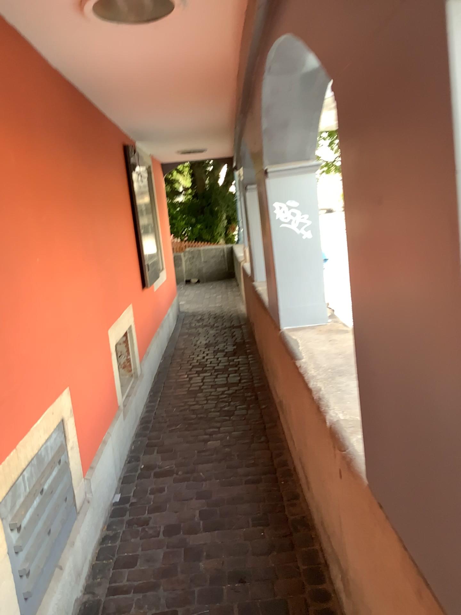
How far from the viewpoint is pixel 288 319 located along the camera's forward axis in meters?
3.02

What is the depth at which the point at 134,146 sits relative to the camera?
479cm

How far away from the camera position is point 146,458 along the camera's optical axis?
3.08 metres

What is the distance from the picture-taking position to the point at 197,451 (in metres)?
3.12

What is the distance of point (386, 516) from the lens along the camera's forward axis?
1.13 m

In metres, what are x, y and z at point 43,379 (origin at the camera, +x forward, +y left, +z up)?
(1.94, 0.71, -0.28)

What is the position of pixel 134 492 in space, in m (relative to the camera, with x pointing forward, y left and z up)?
(2.72, 0.52, -0.99)

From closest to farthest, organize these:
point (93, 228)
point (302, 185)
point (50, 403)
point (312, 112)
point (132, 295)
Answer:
point (50, 403)
point (312, 112)
point (302, 185)
point (93, 228)
point (132, 295)

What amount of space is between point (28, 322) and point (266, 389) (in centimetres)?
234

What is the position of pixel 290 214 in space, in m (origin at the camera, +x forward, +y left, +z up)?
(2.88, -0.33, 0.52)

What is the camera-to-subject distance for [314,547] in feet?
7.11

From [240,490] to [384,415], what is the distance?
1.78 metres

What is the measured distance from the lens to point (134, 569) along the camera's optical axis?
212 centimetres

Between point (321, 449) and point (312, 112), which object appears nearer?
point (321, 449)

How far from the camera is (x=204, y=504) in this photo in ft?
8.36

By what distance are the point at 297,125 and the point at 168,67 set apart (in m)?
0.75

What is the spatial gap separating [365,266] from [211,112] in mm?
3150

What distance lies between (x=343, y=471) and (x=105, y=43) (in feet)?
6.57

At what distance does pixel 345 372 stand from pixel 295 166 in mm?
1241

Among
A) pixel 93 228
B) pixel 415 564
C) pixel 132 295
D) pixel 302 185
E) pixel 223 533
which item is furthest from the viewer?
pixel 132 295

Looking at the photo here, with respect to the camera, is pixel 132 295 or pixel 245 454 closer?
pixel 245 454

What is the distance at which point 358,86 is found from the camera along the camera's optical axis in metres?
0.96

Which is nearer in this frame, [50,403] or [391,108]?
[391,108]
